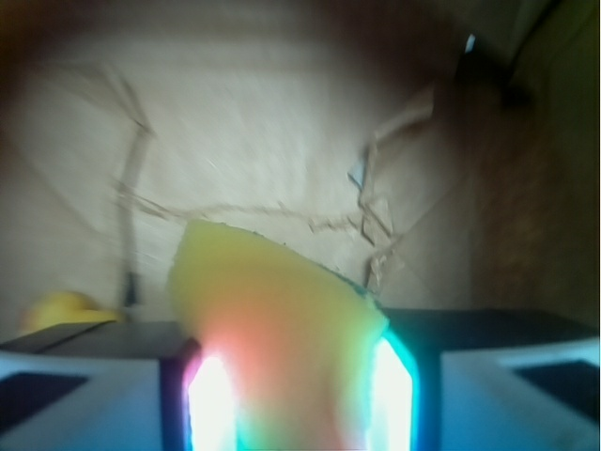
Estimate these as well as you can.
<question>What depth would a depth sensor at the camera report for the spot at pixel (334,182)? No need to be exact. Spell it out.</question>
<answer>fourteen centimetres</answer>
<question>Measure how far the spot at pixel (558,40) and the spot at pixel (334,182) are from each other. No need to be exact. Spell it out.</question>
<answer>nine centimetres</answer>
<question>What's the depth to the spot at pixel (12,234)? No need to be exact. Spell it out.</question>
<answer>thirteen centimetres</answer>
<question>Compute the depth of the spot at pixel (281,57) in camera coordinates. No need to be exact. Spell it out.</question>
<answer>fourteen centimetres</answer>
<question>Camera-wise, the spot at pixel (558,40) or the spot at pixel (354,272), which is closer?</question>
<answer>the spot at pixel (558,40)</answer>
